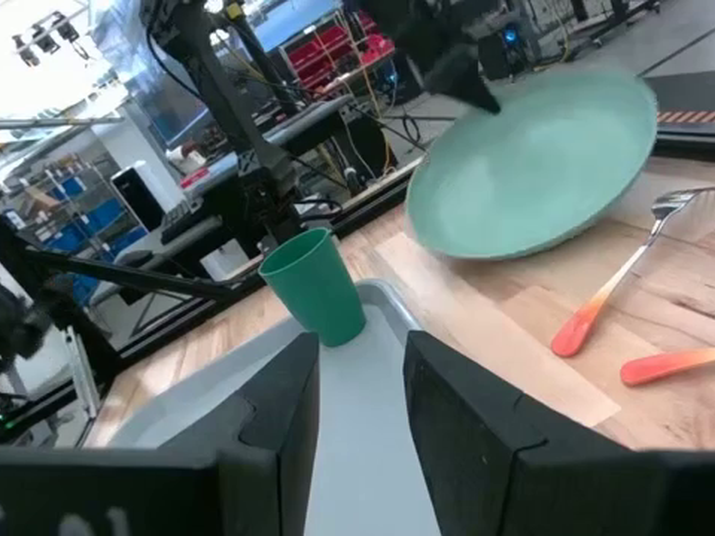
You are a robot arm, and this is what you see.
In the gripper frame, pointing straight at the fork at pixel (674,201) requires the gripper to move down.
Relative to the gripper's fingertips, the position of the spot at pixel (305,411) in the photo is lower.
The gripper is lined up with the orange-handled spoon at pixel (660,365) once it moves 19 centimeters to the right and 9 centimeters down.
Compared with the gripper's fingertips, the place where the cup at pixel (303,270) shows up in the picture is higher.
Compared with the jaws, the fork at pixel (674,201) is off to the right.
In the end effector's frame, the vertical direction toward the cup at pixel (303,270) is down.
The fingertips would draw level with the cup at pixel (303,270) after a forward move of 33 centimeters.
